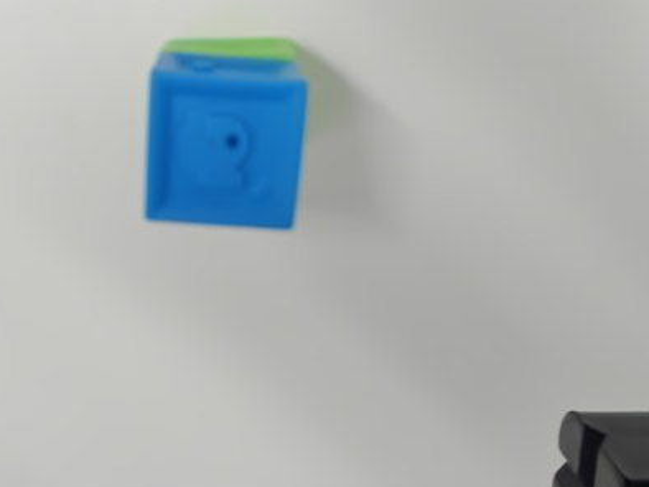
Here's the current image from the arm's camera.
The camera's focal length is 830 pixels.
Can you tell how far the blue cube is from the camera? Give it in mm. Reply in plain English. The blue cube lies at roughly 285 mm from the camera.
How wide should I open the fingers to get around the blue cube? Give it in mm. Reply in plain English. The real width of the blue cube is roughly 52 mm.
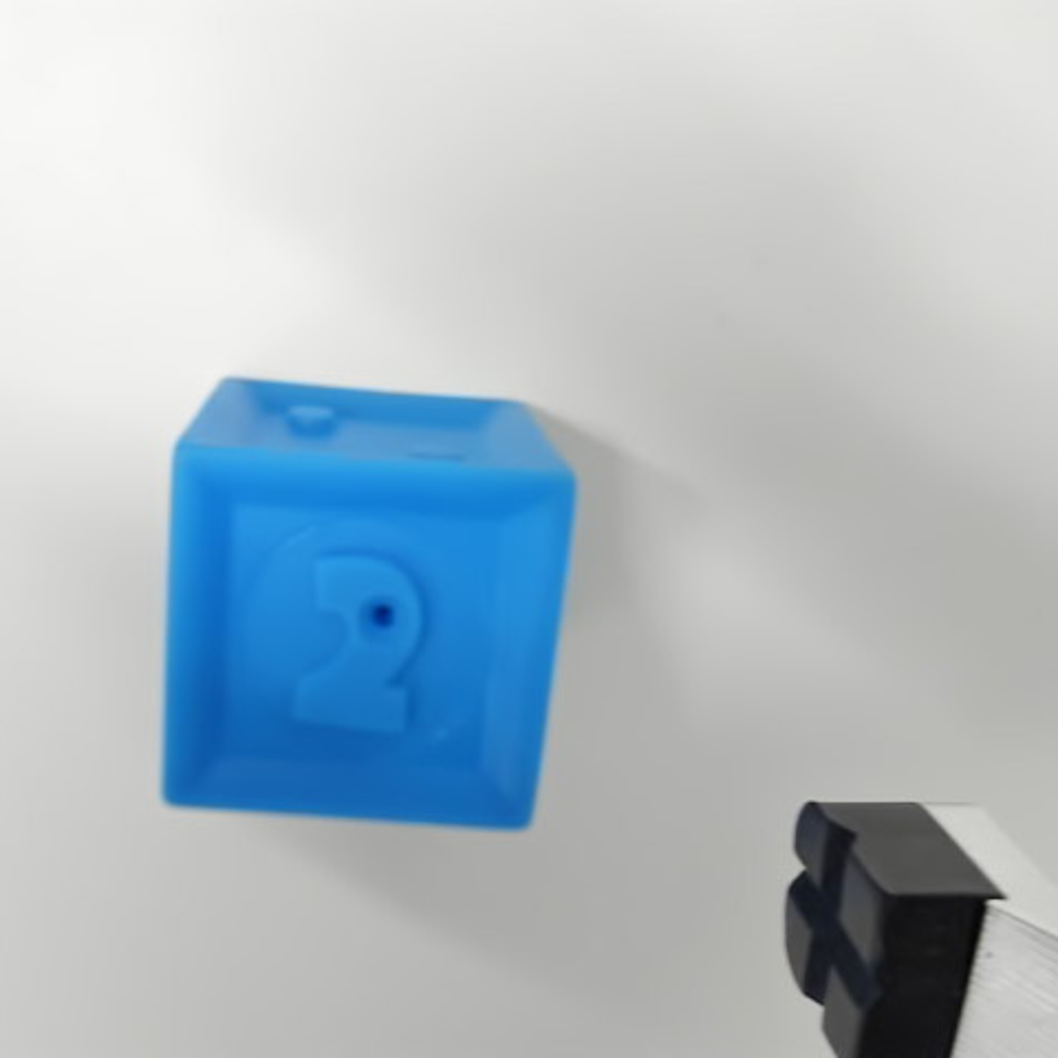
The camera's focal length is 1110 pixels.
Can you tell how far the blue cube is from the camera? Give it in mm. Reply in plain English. The blue cube lies at roughly 154 mm from the camera.
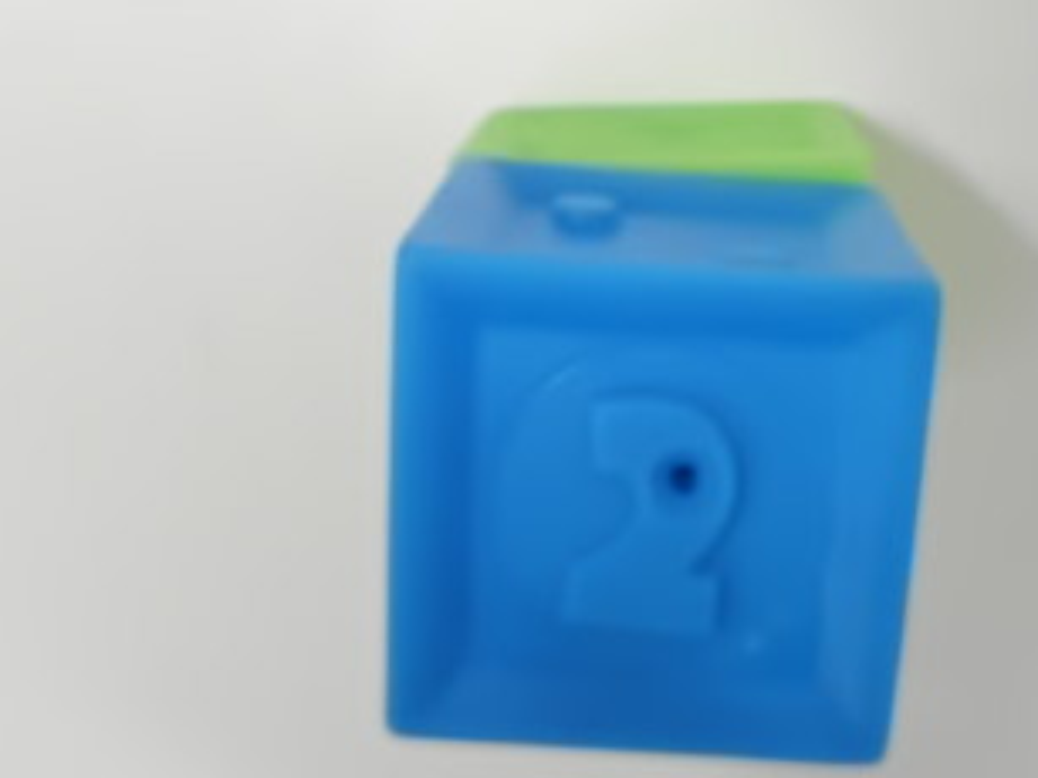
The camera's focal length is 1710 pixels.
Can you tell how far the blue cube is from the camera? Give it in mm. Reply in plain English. The blue cube lies at roughly 171 mm from the camera.
